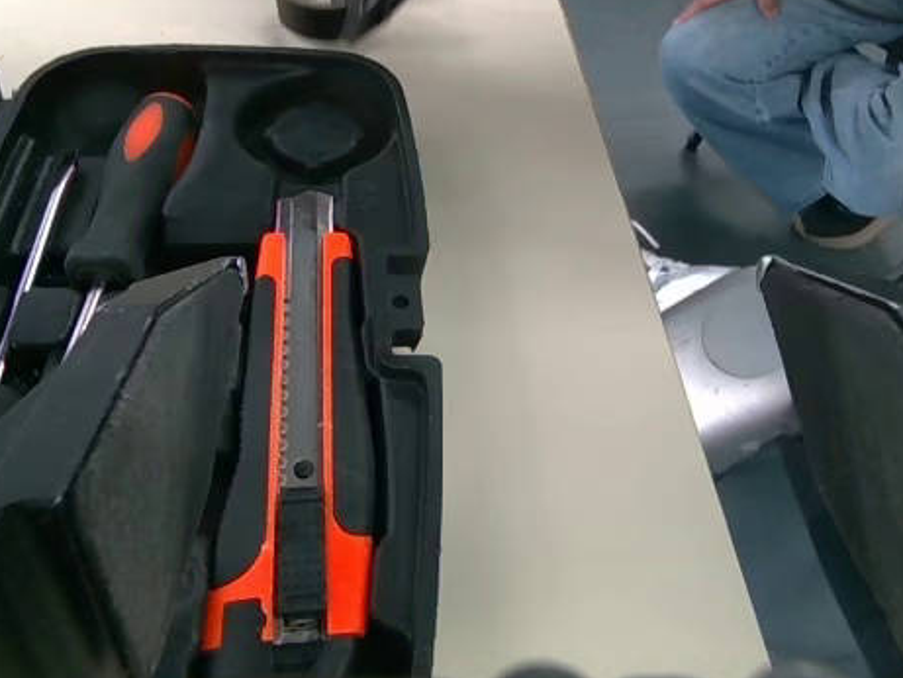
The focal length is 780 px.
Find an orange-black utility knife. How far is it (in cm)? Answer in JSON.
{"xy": [292, 571], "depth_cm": 18.4}
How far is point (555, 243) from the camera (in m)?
0.285
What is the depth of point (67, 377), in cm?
6.9
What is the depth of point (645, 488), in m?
0.224
